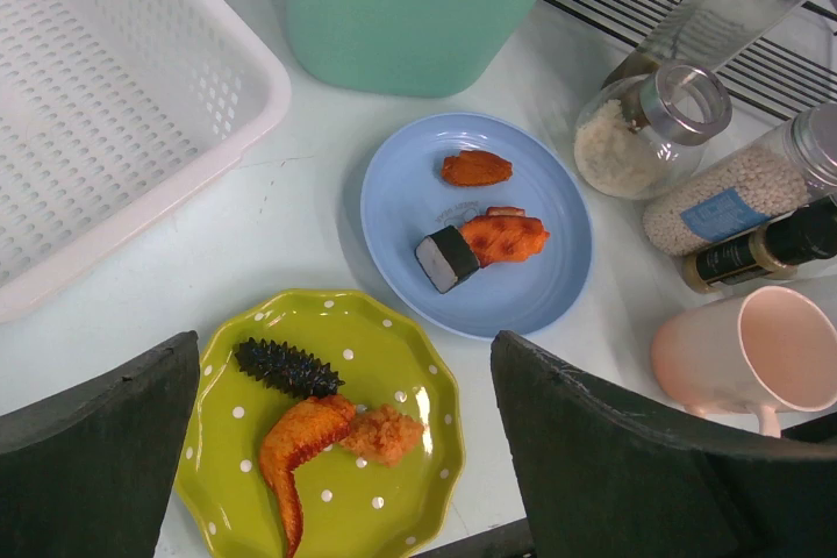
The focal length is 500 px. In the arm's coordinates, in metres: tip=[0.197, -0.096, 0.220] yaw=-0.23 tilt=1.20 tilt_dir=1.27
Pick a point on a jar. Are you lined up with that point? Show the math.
Jar: pixel (775, 174)
Going straight down, the gripper lands at: (293, 400)
Offset right in the image: about 0.330 m
Offset up in the image: about 0.151 m
Image right, in the arm's axes = (cos(yaw), sin(yaw)) = (cos(-0.23), sin(-0.23)) = (0.974, -0.228)
Image up, in the arm's axes = (-sin(yaw), cos(yaw)) = (0.228, 0.974)
Move = offset right * image right + offset up * image up = 0.330 * (0.974, -0.228) + 0.151 * (0.228, 0.974) = (0.356, 0.072) m
New position = tip + move = (0.197, -0.096) + (0.356, 0.072) = (0.553, -0.024) m
Distance to move = sqrt(0.356^2 + 0.072^2) = 0.363 m
Lined up (within 0.02 m)? 0.363 >= 0.02, so no
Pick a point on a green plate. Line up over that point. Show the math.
Green plate: pixel (381, 514)
Going straight down, the gripper lands at: (293, 400)
Offset right in the image: about 0.061 m
Offset up in the image: about -0.073 m
Image right, in the arm's axes = (cos(yaw), sin(yaw)) = (cos(-0.23), sin(-0.23)) = (0.974, -0.228)
Image up, in the arm's axes = (-sin(yaw), cos(yaw)) = (0.228, 0.974)
Move = offset right * image right + offset up * image up = 0.061 * (0.974, -0.228) + (-0.073) * (0.228, 0.974) = (0.043, -0.085) m
New position = tip + move = (0.197, -0.096) + (0.043, -0.085) = (0.240, -0.181) m
Distance to move = sqrt(0.043^2 + (-0.085)^2) = 0.095 m
Lined up already (within 0.02 m)? 0.095 >= 0.02, so no
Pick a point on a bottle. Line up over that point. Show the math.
Bottle: pixel (793, 241)
Going straight down, the gripper lands at: (293, 400)
Offset right in the image: about 0.361 m
Offset up in the image: about 0.112 m
Image right, in the arm's axes = (cos(yaw), sin(yaw)) = (cos(-0.23), sin(-0.23)) = (0.974, -0.228)
Image up, in the arm's axes = (-sin(yaw), cos(yaw)) = (0.228, 0.974)
Move = offset right * image right + offset up * image up = 0.361 * (0.974, -0.228) + 0.112 * (0.228, 0.974) = (0.377, 0.027) m
New position = tip + move = (0.197, -0.096) + (0.377, 0.027) = (0.574, -0.069) m
Distance to move = sqrt(0.377^2 + 0.027^2) = 0.378 m
Lined up already (within 0.02 m)? 0.378 >= 0.02, so no
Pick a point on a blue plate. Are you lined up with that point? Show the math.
Blue plate: pixel (515, 297)
Going straight down, the gripper lands at: (293, 400)
Offset right in the image: about 0.178 m
Offset up in the image: about 0.085 m
Image right, in the arm's axes = (cos(yaw), sin(yaw)) = (cos(-0.23), sin(-0.23)) = (0.974, -0.228)
Image up, in the arm's axes = (-sin(yaw), cos(yaw)) = (0.228, 0.974)
Move = offset right * image right + offset up * image up = 0.178 * (0.974, -0.228) + 0.085 * (0.228, 0.974) = (0.193, 0.042) m
New position = tip + move = (0.197, -0.096) + (0.193, 0.042) = (0.390, -0.054) m
Distance to move = sqrt(0.193^2 + 0.042^2) = 0.198 m
Lined up (within 0.02 m)? 0.198 >= 0.02, so no
